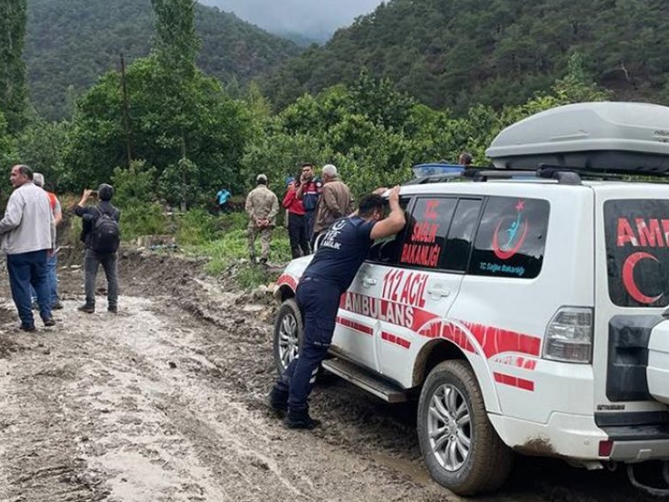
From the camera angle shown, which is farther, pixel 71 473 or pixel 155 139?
pixel 155 139

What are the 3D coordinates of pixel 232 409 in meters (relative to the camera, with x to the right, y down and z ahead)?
(-0.86, 1.33, 6.69)

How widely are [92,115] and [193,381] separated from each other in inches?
872

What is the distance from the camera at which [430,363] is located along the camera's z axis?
17.2 feet

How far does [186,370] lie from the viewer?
8.11 meters

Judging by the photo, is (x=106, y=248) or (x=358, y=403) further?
(x=106, y=248)

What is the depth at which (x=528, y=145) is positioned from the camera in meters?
5.72

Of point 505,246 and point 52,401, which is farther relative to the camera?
point 52,401

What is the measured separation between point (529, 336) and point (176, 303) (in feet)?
30.7

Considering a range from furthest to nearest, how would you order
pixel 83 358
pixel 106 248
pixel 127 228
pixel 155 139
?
pixel 155 139 > pixel 127 228 > pixel 106 248 > pixel 83 358

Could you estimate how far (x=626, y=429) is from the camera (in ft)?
13.1

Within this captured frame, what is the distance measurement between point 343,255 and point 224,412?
68.5 inches

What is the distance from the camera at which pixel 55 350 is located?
875 cm

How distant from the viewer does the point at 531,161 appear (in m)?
5.94

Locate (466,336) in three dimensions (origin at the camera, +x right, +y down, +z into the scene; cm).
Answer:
(77, 50, 462)

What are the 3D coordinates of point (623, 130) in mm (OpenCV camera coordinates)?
(1869, -783, 5087)

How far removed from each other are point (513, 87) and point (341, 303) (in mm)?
68987

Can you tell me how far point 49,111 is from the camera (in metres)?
70.4

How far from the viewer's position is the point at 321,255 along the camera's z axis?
6131 mm

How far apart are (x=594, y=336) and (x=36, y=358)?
247 inches

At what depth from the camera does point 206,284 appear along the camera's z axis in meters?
14.1

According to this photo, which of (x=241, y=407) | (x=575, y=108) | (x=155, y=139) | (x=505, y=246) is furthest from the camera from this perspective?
(x=155, y=139)

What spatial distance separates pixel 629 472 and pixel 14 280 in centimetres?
759
